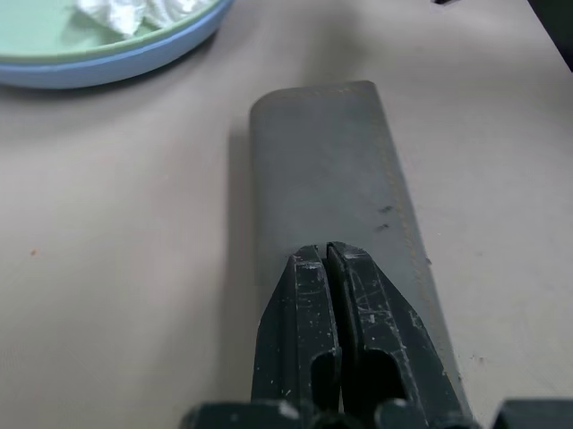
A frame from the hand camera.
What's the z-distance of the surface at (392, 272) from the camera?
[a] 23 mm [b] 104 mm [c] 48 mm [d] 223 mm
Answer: b
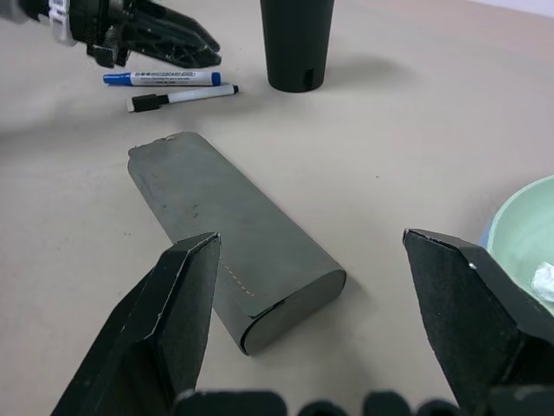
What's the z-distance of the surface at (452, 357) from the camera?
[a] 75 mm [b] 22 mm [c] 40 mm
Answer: a
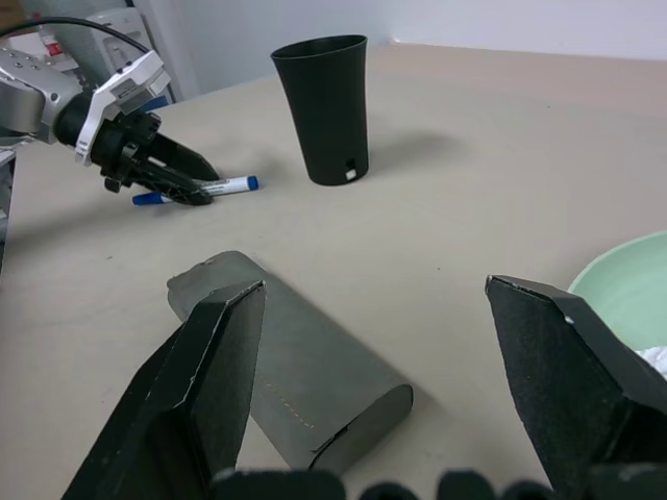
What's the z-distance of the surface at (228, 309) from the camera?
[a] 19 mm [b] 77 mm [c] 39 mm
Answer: b
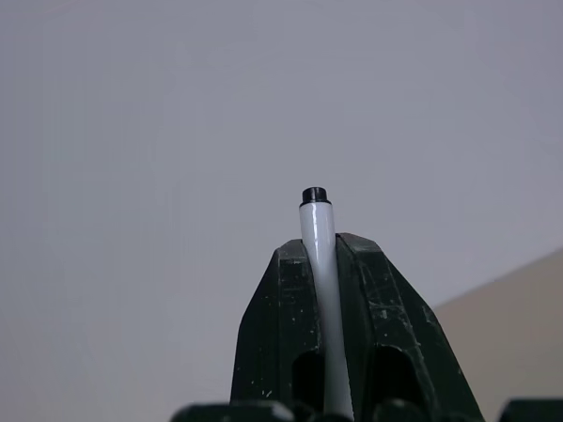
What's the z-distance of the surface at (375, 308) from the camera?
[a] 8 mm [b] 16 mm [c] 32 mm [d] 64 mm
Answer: d
